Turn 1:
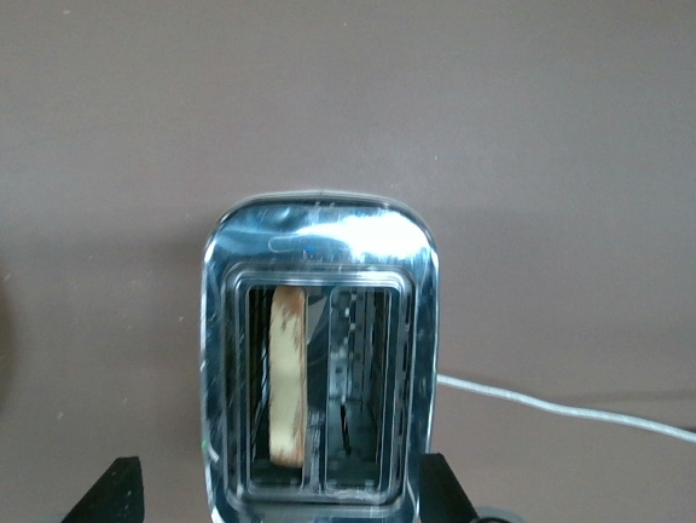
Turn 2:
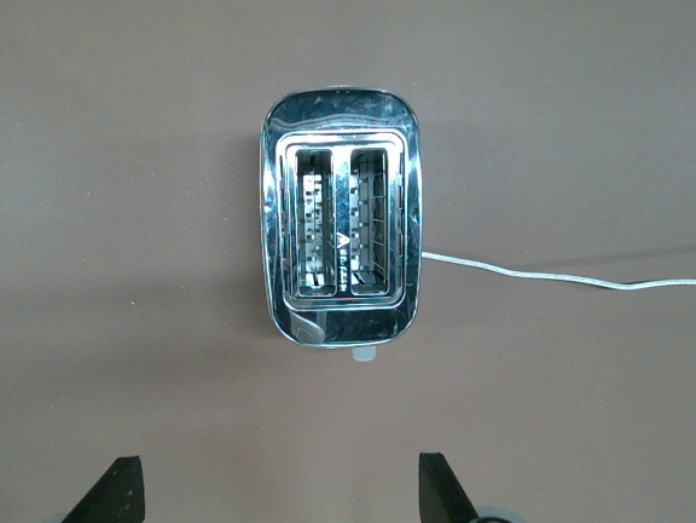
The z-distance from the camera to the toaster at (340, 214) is 45 centimetres.
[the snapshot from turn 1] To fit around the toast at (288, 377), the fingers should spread 2 centimetres.
